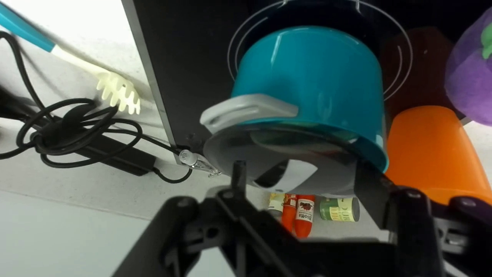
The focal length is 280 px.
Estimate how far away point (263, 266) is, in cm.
8.4
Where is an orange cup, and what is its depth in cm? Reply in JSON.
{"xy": [434, 162], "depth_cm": 20.5}
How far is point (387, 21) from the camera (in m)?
0.18
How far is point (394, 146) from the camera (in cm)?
23.6
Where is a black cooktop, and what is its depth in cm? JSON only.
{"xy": [183, 29], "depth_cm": 21.3}
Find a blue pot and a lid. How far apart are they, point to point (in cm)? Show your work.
Blue pot: at (308, 66), depth: about 16.1 cm
Lid: at (296, 157), depth: about 16.7 cm
Difference across the image: about 5.2 cm
Depth difference = 16.7 - 16.1 = 0.6 cm
Total distance = sqrt(difference across the image^2 + depth difference^2) = sqrt(5.2^2 + 0.6^2) = 5.2 cm
